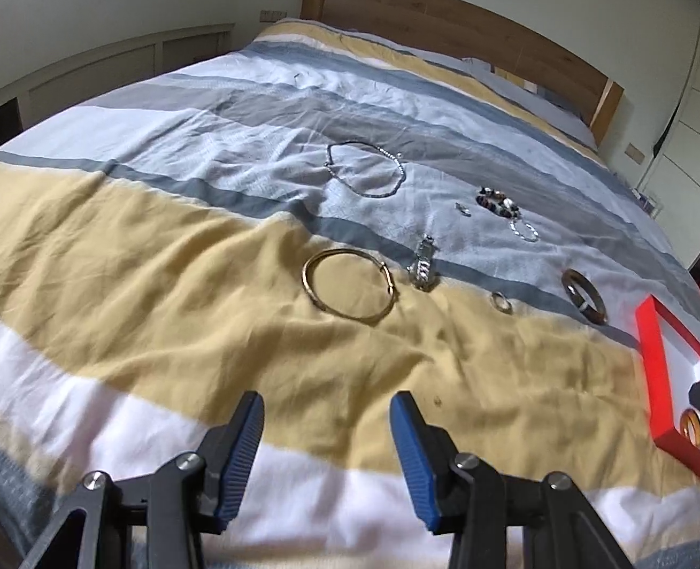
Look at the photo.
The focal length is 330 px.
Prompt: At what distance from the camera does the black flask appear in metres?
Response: No black flask in view, so I can't say.

Prompt: Do you think the spot at x=368, y=47 or the spot at x=100, y=234 is closer to the camera?
Response: The spot at x=100, y=234

Prompt: Judging from the image, how far is the spot at x=186, y=224 from the spot at x=268, y=233 in metres?
Response: 0.069 meters

